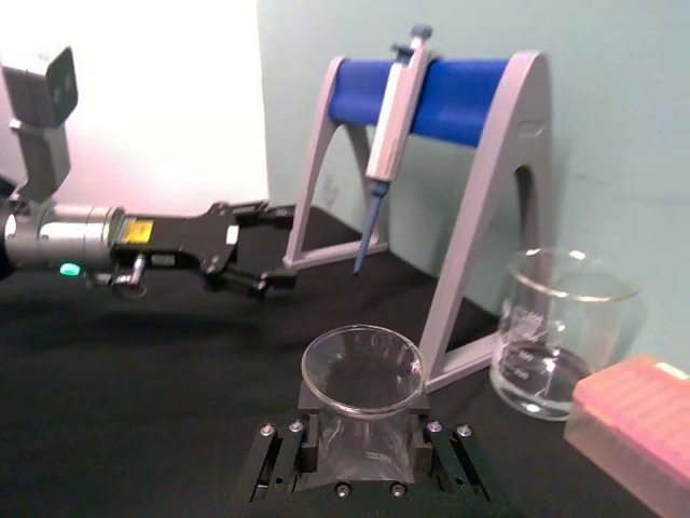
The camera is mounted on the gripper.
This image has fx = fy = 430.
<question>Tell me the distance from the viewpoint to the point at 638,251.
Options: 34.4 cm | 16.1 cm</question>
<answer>34.4 cm</answer>
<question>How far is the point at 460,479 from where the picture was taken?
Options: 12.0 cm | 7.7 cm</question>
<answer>12.0 cm</answer>
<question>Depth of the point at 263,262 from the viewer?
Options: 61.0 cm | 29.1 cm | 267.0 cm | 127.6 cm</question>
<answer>61.0 cm</answer>
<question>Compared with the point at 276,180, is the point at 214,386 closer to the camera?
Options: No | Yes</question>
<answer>Yes</answer>
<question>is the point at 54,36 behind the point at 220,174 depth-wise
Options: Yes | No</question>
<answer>No</answer>
